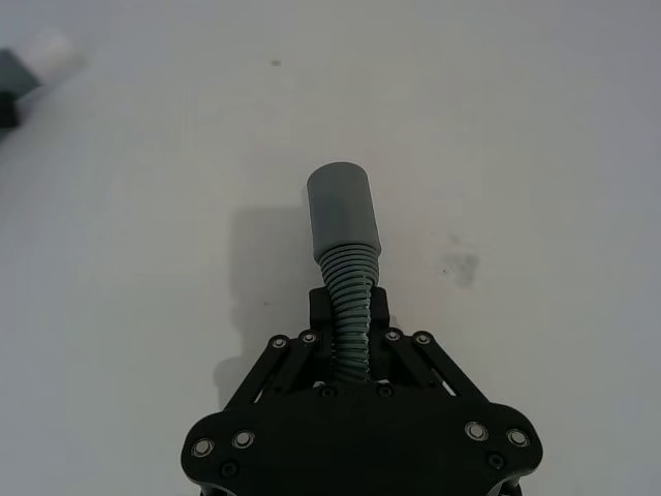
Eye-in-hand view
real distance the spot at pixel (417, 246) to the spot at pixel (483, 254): 3cm
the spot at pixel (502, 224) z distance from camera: 20cm
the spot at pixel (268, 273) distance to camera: 19cm
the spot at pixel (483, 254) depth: 19cm
